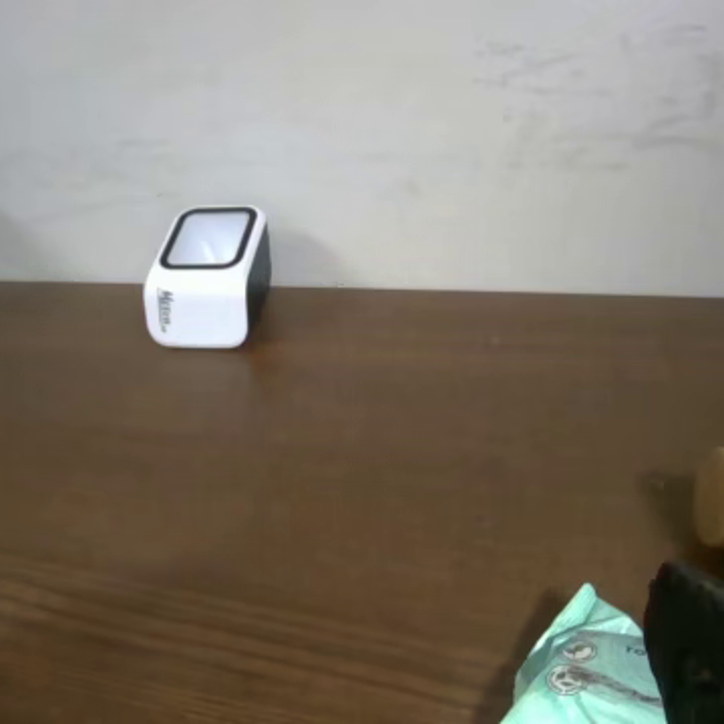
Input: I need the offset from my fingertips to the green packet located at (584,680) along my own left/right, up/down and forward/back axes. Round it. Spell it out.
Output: Right by ten centimetres; down by thirteen centimetres; forward by nine centimetres
